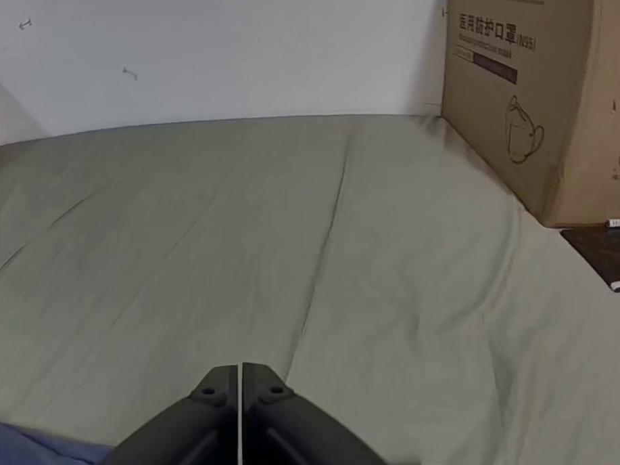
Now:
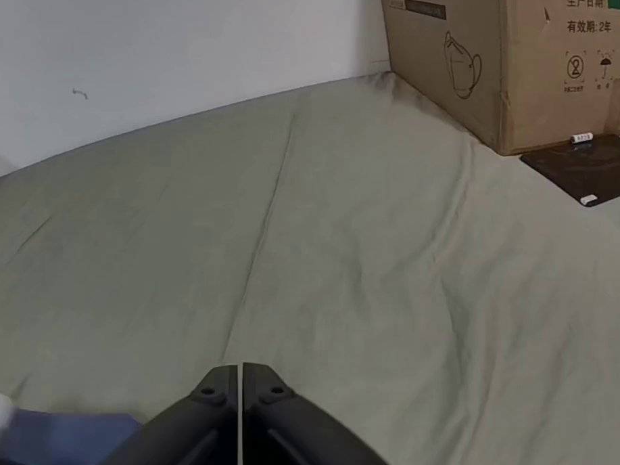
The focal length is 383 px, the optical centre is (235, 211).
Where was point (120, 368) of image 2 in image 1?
[170, 378]
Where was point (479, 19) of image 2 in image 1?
[550, 94]
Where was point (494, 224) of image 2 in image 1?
[536, 293]
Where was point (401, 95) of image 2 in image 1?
[452, 144]
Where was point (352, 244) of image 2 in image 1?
[409, 289]
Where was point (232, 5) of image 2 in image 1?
[303, 19]
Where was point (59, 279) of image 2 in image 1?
[98, 267]
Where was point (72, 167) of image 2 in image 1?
[111, 147]
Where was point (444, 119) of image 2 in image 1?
[493, 178]
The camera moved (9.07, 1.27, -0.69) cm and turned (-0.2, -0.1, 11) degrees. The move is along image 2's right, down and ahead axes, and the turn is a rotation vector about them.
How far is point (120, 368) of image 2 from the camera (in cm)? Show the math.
Match in image 1: (170, 378)
Lens distortion: too large to triangulate
Depth: about 37.8 cm
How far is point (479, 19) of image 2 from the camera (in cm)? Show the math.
Match in image 1: (550, 94)
Lens distortion: too large to triangulate
Depth: about 49.0 cm
